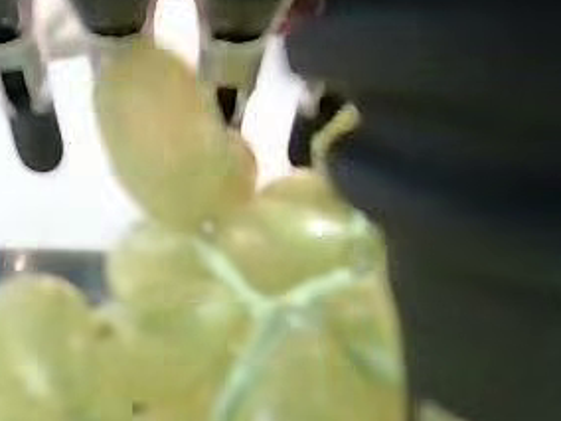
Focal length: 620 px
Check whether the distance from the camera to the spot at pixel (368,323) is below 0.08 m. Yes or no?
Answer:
No.
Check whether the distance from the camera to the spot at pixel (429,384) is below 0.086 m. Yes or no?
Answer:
Yes.
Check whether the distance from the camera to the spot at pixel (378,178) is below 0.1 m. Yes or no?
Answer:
Yes.
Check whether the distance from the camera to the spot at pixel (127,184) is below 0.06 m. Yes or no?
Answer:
No.
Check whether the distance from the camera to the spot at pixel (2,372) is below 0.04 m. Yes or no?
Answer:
No.
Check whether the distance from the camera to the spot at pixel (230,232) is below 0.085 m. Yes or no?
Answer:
No.
